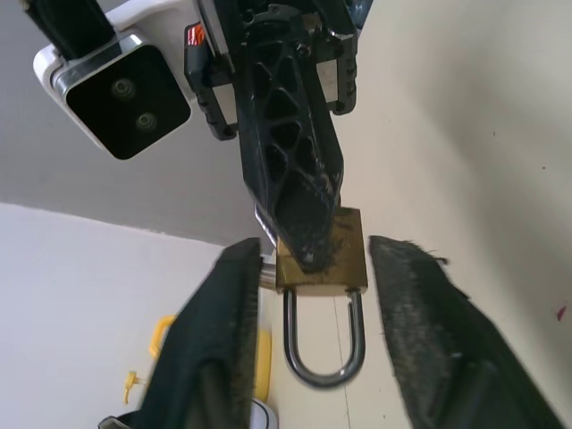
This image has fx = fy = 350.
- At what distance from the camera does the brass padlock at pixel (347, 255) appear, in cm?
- 10.3 centimeters
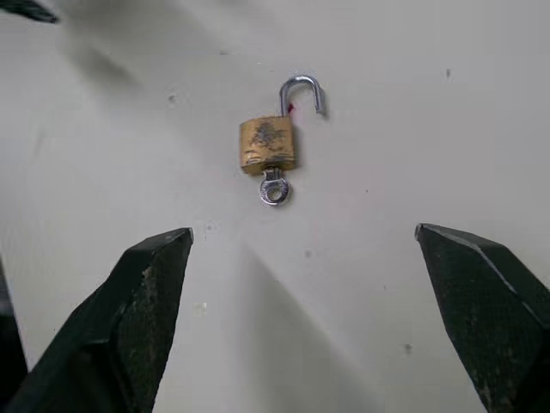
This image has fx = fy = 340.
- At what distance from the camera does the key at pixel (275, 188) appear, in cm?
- 14.4 centimeters
